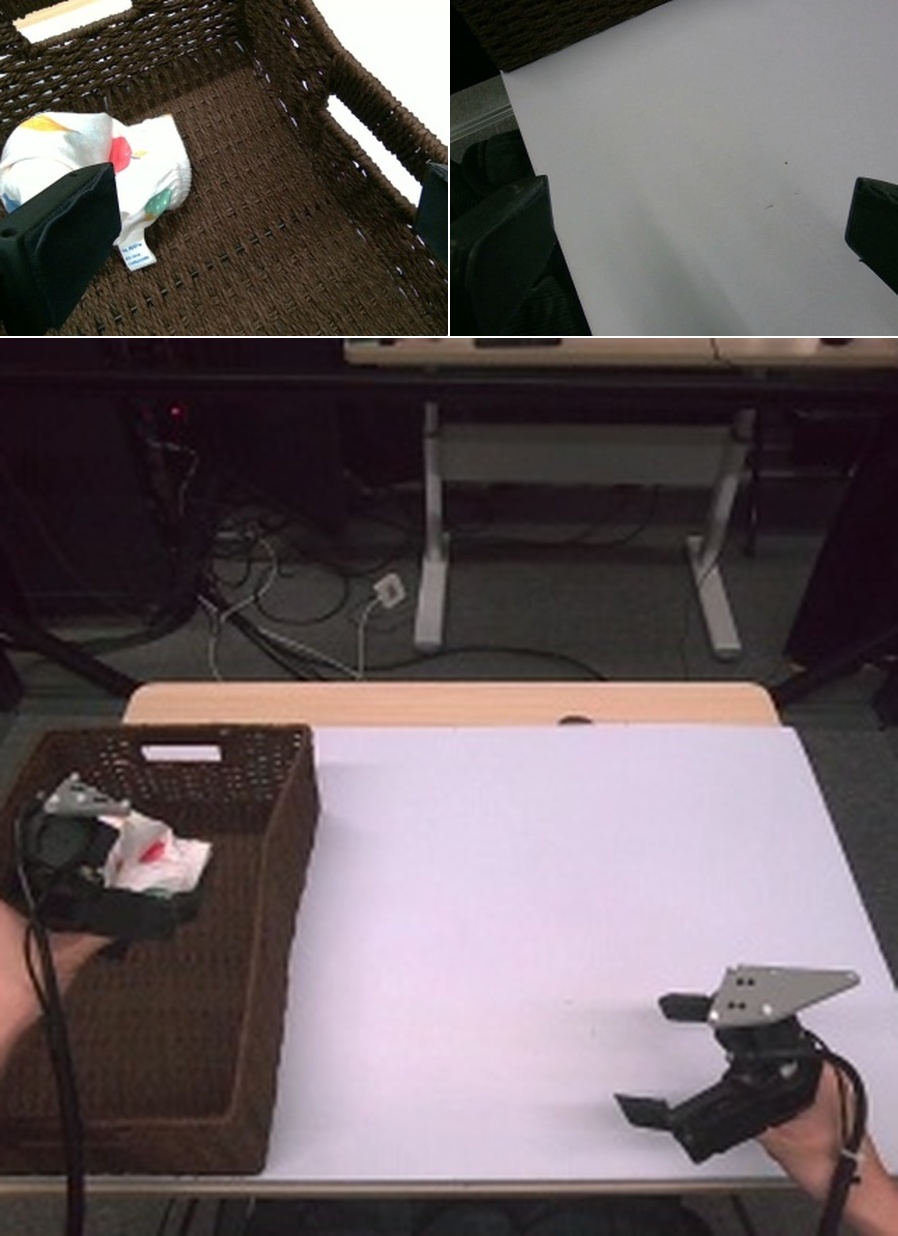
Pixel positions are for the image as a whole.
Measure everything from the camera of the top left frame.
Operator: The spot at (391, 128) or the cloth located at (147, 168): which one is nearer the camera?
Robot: spot at (391, 128)
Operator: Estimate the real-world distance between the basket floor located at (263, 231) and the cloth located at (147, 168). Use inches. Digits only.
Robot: 3.7
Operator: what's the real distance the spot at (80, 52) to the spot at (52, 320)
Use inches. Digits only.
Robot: 9.0
